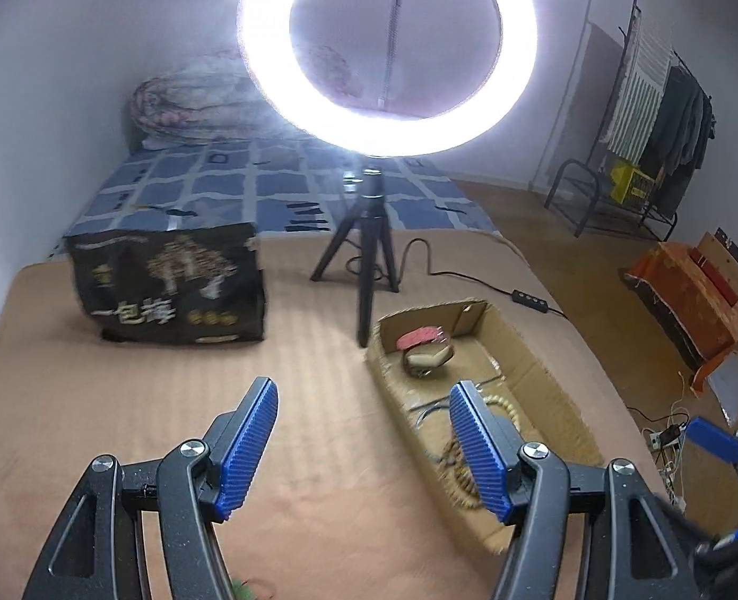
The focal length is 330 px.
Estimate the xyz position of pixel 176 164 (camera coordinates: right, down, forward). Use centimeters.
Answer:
(-52.9, -37.6, 73.6)

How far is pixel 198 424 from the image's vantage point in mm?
280

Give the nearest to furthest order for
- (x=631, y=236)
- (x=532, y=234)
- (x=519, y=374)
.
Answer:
(x=519, y=374)
(x=532, y=234)
(x=631, y=236)

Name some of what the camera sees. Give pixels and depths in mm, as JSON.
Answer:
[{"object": "black bag", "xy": [169, 290], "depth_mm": 304}]

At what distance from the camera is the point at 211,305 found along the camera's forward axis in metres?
0.320

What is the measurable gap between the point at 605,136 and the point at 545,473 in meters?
2.036

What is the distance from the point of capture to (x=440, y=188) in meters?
0.832

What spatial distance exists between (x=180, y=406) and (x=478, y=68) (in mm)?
439

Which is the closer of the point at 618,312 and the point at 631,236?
the point at 618,312

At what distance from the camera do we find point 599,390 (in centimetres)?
39.6

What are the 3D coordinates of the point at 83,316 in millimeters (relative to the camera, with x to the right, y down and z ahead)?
(-402, 24, 330)

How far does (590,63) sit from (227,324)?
2.416 meters

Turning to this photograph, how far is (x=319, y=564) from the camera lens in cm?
20.7

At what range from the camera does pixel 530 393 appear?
1.126 feet

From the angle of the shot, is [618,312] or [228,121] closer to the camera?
[228,121]

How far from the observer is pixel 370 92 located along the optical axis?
25.3 centimetres

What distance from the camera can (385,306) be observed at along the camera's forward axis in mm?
452

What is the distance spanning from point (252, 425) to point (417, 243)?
522 millimetres
